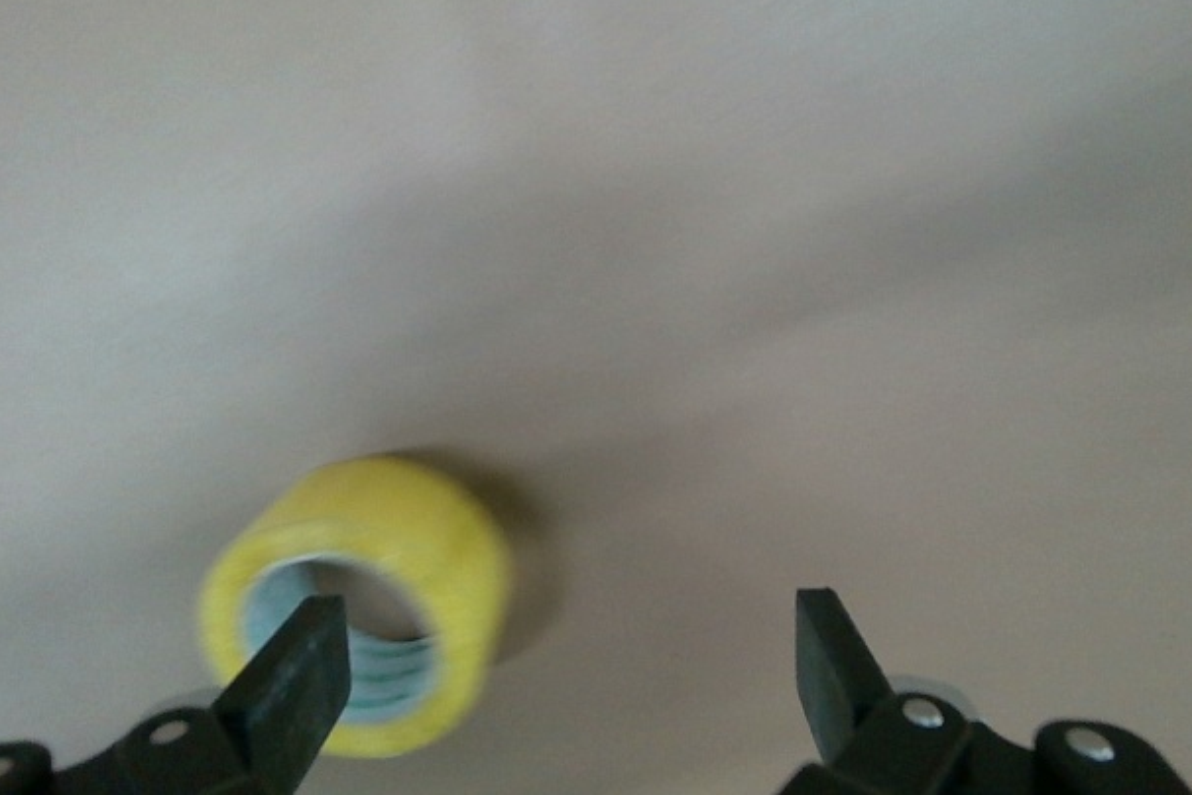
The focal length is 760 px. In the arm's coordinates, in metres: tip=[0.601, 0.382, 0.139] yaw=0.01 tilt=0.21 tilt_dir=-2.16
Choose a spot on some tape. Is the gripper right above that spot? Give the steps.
Tape: at (368, 603)
Where the gripper would land: (636, 377)
Offset right in the image ≈ -0.111 m
Offset up in the image ≈ -0.095 m
Image right, in the arm's axes = (cos(yaw), sin(yaw)) = (cos(0.01), sin(0.01)) = (1.000, 0.010)
Image up, in the arm's axes = (-sin(yaw), cos(yaw)) = (-0.010, 1.000)
Move = offset right × image right + offset up × image up = -0.111 × (1.000, 0.010) + (-0.095) × (-0.010, 1.000) = (-0.110, -0.096) m
Target = tip + move = (0.601, 0.382) + (-0.110, -0.096) = (0.491, 0.286) m
Distance to move = √((-0.110)² + (-0.096)²) = 0.146 m
Lined up (within 0.02 m)? 0.146 ≥ 0.02, so no
